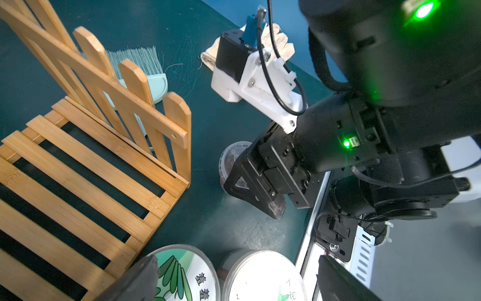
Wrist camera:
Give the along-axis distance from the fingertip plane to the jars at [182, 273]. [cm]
2.9 centimetres
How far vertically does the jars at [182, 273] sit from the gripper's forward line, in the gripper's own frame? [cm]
down: 5.8 centimetres
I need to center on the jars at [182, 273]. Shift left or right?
left
